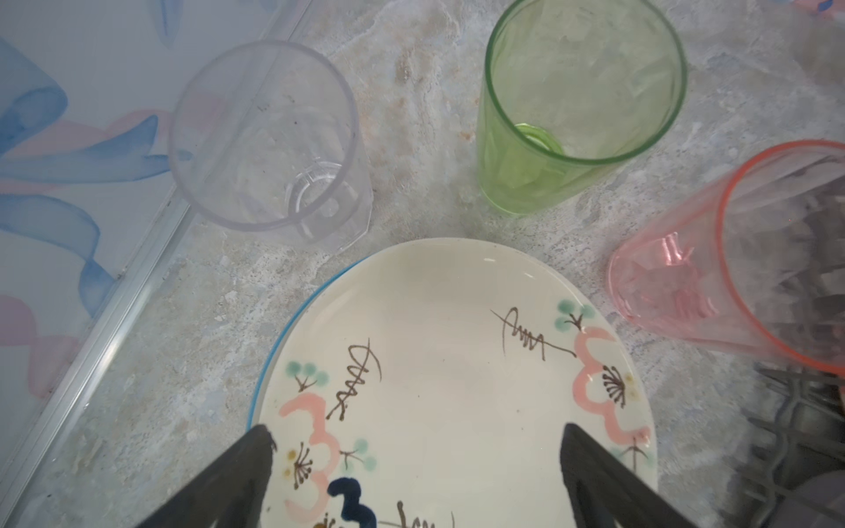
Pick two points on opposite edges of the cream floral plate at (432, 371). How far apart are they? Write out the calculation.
Real span: about 19.6 cm
Edge pixels: (259, 383), (640, 383)
Apparent span = 640 - 259 = 381 px
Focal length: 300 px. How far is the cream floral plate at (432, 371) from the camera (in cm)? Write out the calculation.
Distance = focal length * real span / apparent span = 300 * 19.6 / 381 = 15.4 cm
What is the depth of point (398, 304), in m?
0.170
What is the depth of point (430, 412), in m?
0.164
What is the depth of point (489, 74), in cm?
12.4
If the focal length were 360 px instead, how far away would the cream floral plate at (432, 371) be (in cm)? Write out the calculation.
Distance = focal length * real span / apparent span = 360 * 19.6 / 381 = 18.5 cm
